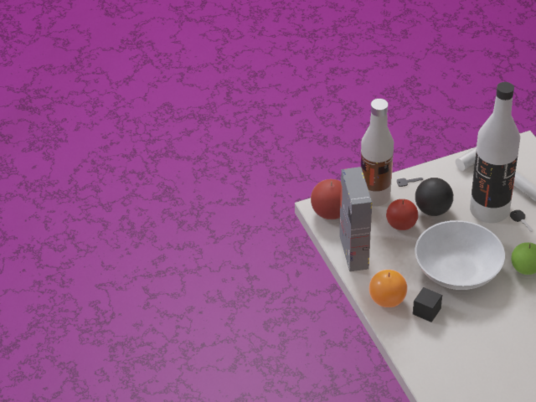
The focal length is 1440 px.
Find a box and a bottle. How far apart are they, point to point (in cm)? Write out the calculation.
Box: at (355, 219), depth: about 252.3 cm
Bottle: at (378, 154), depth: about 264.3 cm
Offset in the image plane: about 12.7 cm
Depth offset = 264.3 - 252.3 = 12.0 cm
Distance = sqrt(offset in the image plane^2 + depth offset^2) = sqrt(12.7^2 + 12.0^2) = 17.5 cm
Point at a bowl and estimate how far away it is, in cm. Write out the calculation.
Location: (460, 255)
Opposite edges: (415, 255), (504, 255)
Apparent size = 504 - 415 = 89 px
True size: about 15.9 cm
Depth = focal length * true size / apparent size = 1440 * 15.9 / 89 = 257.3 cm
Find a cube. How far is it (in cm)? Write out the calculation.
Location: (427, 304)
Opposite edges: (421, 317), (432, 292)
Apparent size = sqrt((432 - 421)^2 + (317 - 292)^2) = 27 px
True size: about 4.9 cm
Depth = focal length * true size / apparent size = 1440 * 4.9 / 27 = 261.3 cm
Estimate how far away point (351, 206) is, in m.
2.504
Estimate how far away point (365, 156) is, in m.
2.660
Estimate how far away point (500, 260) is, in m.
2.585
